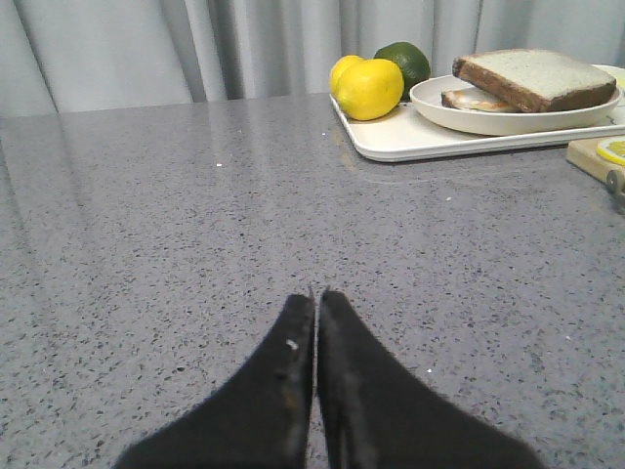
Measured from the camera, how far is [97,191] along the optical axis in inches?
16.23

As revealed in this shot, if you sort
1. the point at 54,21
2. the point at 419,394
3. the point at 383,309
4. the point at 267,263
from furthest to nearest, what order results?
1. the point at 54,21
2. the point at 267,263
3. the point at 383,309
4. the point at 419,394

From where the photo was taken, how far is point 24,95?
663 millimetres

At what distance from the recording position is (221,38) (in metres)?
0.678

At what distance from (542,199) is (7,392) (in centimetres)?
32.5

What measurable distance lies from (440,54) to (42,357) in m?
0.640

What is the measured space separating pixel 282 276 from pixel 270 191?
122 mm

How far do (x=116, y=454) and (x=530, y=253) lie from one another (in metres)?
0.225

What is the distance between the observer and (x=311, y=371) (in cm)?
10.2

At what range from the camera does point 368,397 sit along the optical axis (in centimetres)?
7.2

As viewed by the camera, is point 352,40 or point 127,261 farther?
point 352,40

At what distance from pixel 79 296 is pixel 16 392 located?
0.228 feet

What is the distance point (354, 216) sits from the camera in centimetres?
32.7

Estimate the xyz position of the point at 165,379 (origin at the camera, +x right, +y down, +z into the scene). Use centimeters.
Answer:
(-6.3, 7.1, 20.6)

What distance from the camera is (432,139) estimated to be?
46.2cm

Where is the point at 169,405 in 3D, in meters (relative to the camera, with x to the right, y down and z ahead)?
(-0.058, 0.077, 0.193)

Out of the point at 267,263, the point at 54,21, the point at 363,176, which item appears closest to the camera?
the point at 267,263

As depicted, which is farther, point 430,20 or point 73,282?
point 430,20

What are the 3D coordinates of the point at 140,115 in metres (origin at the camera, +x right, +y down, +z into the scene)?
(-0.233, -0.130, 0.646)

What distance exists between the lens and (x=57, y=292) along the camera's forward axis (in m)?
0.275

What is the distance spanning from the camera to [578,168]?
37.5 cm

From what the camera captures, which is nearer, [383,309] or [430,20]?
[383,309]

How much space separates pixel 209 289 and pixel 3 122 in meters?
0.579
